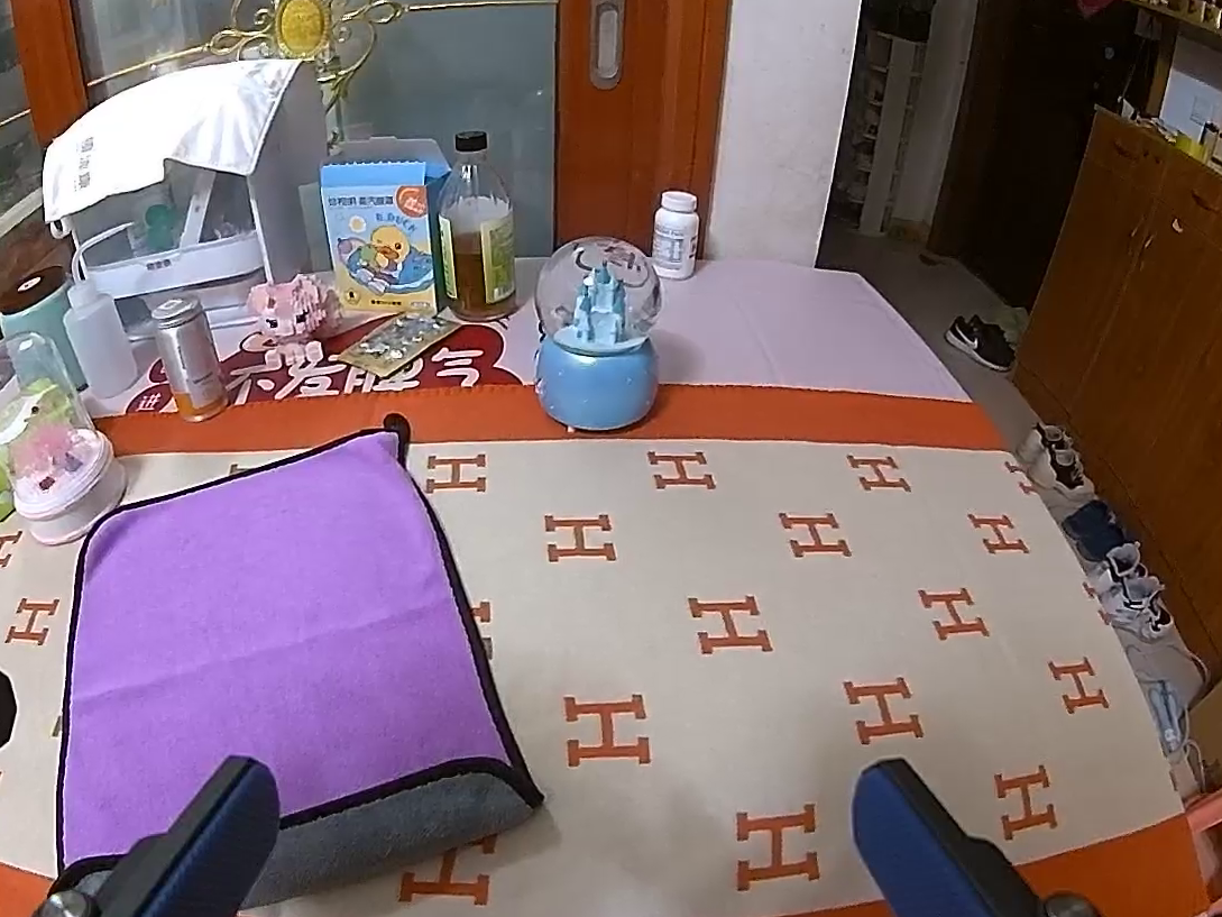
A gripper closing on the blue snow globe needs an opening of about 0.085 m.
From the lens, the blue snow globe is about 0.499 m away.
